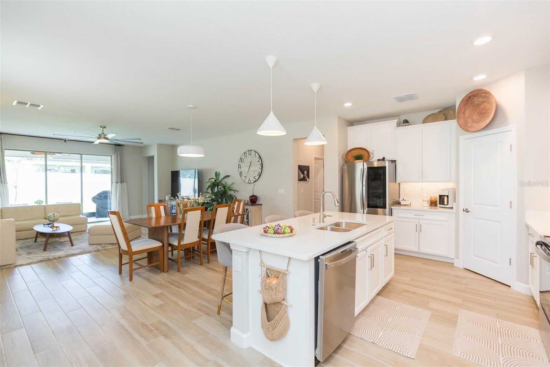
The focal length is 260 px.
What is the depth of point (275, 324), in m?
1.902
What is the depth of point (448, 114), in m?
4.352
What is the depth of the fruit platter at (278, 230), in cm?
227.0
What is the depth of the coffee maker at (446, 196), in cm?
437.9
